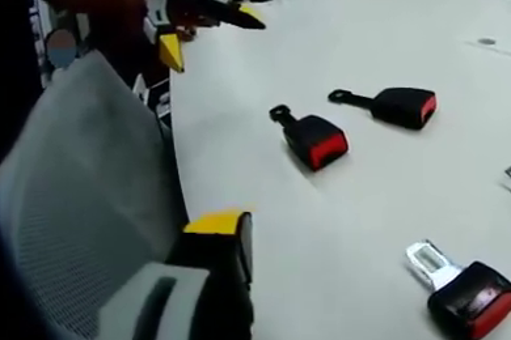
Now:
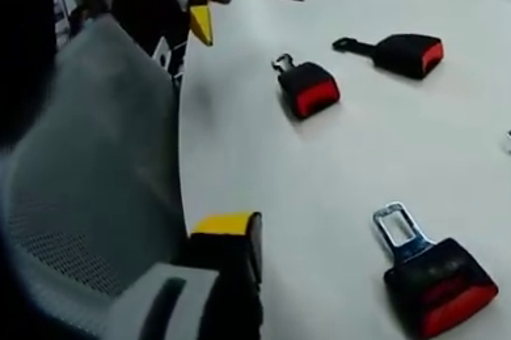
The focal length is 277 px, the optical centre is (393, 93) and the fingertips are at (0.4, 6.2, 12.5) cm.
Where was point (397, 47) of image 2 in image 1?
[395, 101]
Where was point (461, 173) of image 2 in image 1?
[470, 209]
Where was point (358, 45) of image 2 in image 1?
[353, 97]
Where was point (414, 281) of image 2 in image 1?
[453, 298]
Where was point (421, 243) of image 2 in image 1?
[452, 269]
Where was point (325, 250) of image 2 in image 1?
[363, 288]
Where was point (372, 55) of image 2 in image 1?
[370, 107]
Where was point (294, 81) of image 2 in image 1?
[304, 135]
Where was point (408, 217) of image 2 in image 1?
[437, 249]
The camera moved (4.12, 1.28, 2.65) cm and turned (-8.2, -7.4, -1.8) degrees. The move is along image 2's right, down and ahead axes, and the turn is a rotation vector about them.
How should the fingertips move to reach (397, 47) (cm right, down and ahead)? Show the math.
Same point in image 1: (395, 101)
Lens distortion: small
Without the rotation = (395, 101) rotated by (8.2, 7.4, 1.8) degrees = (432, 62)
Shift in x = 432 - 397 = 35 px
Pixels from centre = 432 - 393 = 39 px
Depth = (focal length · move right - pixels from centre · move ahead) / shift = (277 · 4.12 - 39 · 2.65) / 35 = (1141.24 - 103.35) / 35 = 1037.89 / 35 = 29.7 cm
Right of the camera = (x - centre x) · depth / focal length = (397 - 393) · 29.7 / 277 = 0.4 cm
Down from the camera = (y - centre y) · depth / focal length = (47 - 93) · 29.7 / 277 = -4.9 cm
Offset = (right, down, depth) - fingertips = (0.4, -4.9, 29.7) - (0.4, 6.2, 12.5) = (0.0, -11.1, 17.2) cm
Between the fingers? no
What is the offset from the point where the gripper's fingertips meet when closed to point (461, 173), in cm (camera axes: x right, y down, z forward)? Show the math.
Same point in image 1: (470, 209)
Lens distortion: too large to triangulate
Depth ≈ 19.5 cm
Right of the camera ≈ 5.0 cm
Down from the camera ≈ 5.9 cm
Offset = (right, down, depth) - fingertips = (5.0, 5.9, 19.5) - (0.4, 6.2, 12.5) = (4.6, -0.3, 7.0) cm
Between the fingers? no
